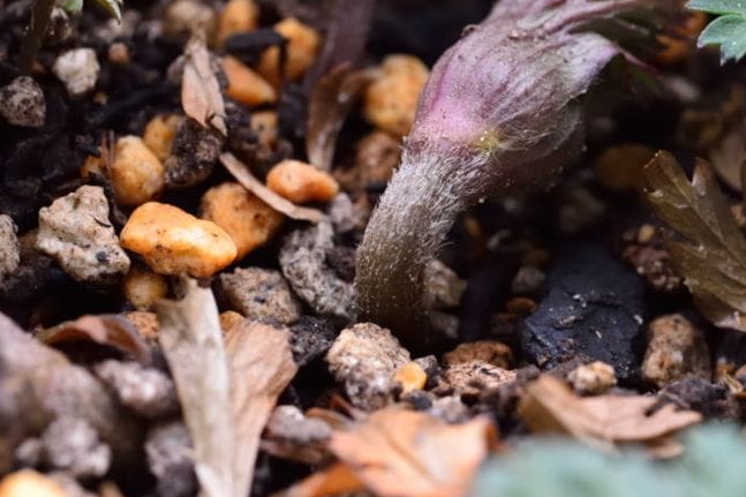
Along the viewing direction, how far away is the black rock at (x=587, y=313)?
~11.7 cm
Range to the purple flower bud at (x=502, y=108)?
~11.3 cm
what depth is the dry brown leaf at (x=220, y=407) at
~10.2 cm
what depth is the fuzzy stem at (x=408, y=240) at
~11.1 cm
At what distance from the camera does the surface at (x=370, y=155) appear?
~12.6 cm
